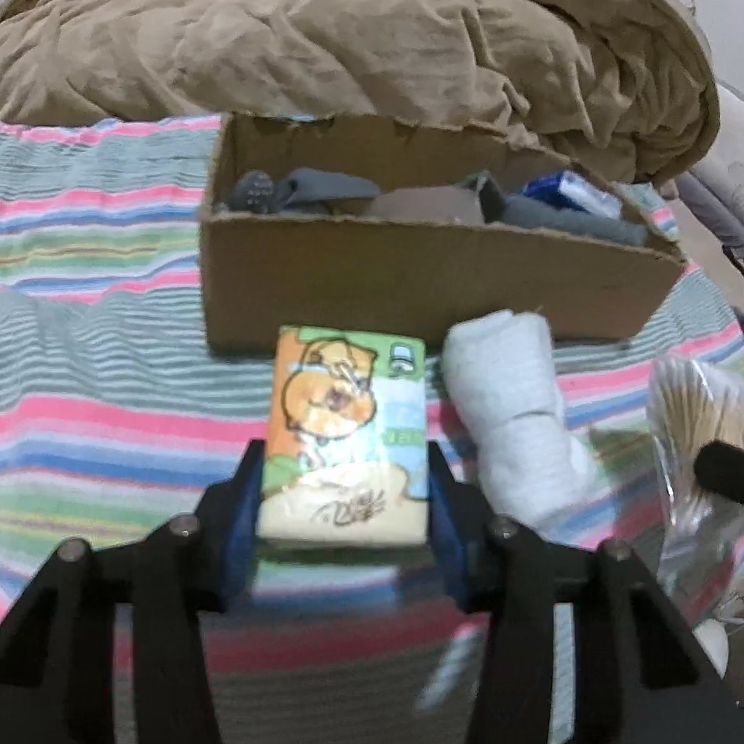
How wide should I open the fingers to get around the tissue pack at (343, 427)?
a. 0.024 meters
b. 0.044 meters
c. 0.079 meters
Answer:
b
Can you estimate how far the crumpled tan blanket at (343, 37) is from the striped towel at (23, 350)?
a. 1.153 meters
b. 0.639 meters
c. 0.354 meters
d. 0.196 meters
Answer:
c
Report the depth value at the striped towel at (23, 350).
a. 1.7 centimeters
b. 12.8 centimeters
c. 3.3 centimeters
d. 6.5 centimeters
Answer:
b
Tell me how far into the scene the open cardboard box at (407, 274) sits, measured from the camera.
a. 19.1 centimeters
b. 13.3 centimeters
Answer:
b
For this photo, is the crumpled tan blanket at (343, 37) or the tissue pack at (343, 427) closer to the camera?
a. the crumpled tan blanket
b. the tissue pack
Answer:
b
